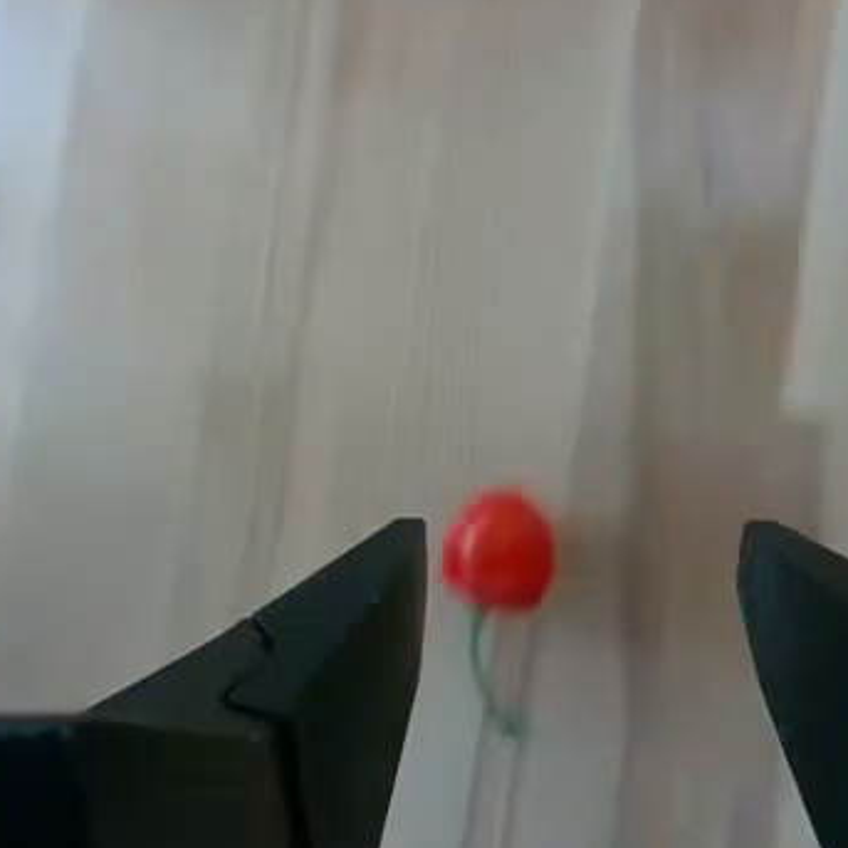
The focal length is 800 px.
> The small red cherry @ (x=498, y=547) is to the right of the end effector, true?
no
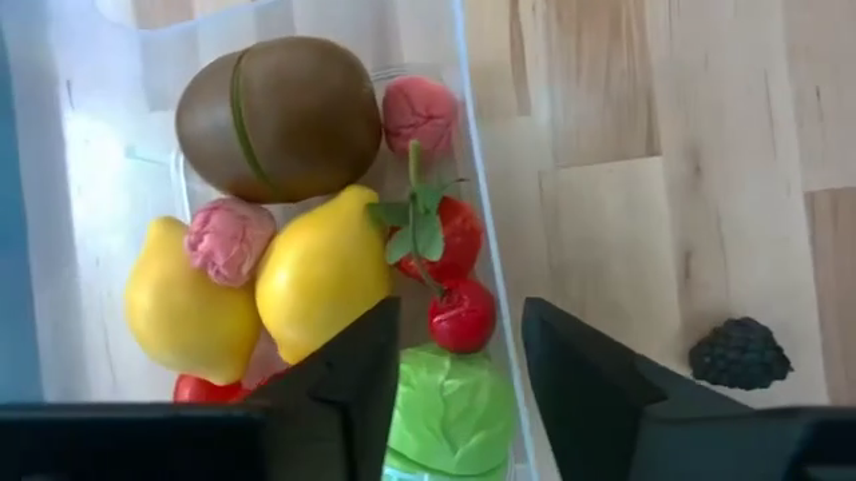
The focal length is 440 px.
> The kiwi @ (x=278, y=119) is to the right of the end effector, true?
no
